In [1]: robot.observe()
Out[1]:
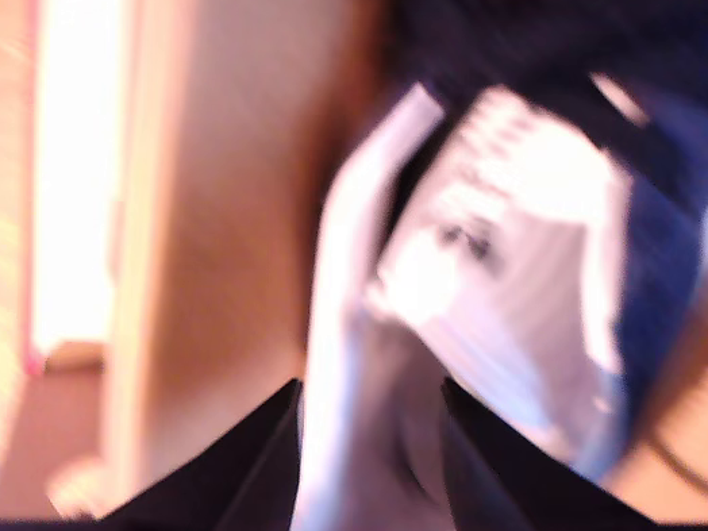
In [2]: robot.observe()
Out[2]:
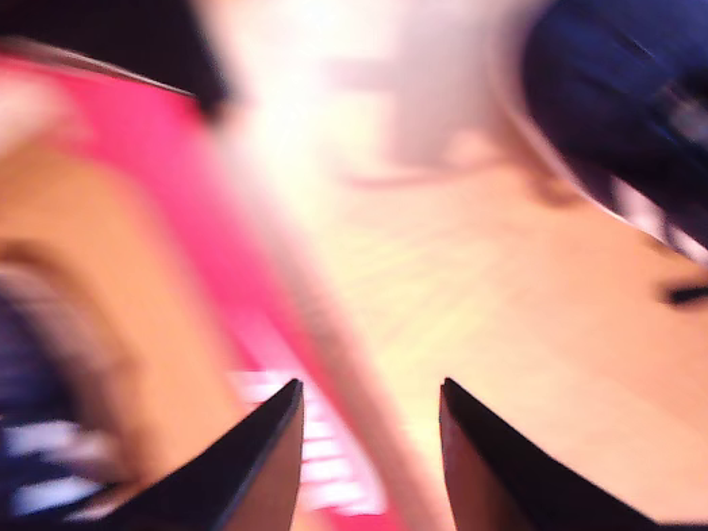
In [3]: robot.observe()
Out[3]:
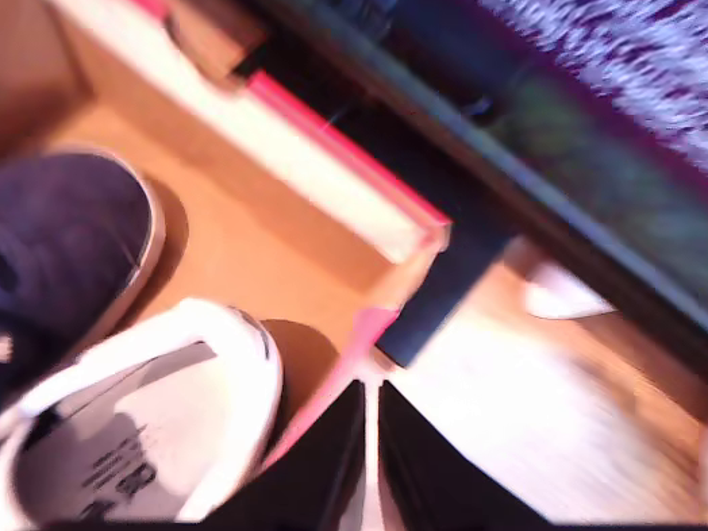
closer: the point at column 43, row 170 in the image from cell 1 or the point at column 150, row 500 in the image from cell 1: The point at column 150, row 500 in the image from cell 1.
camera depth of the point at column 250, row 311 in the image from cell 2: 29.7 cm.
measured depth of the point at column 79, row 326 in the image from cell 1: 32.8 cm.
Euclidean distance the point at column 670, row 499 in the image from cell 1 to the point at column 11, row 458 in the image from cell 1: 24.4 cm.
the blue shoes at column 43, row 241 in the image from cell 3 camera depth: 24.0 cm.
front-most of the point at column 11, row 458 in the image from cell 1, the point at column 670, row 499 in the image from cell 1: The point at column 670, row 499 in the image from cell 1.
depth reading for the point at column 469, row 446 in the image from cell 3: 29.9 cm.
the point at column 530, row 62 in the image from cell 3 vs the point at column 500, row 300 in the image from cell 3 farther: The point at column 500, row 300 in the image from cell 3.
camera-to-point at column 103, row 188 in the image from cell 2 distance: 31.7 cm.
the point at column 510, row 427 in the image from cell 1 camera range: 10.6 cm.
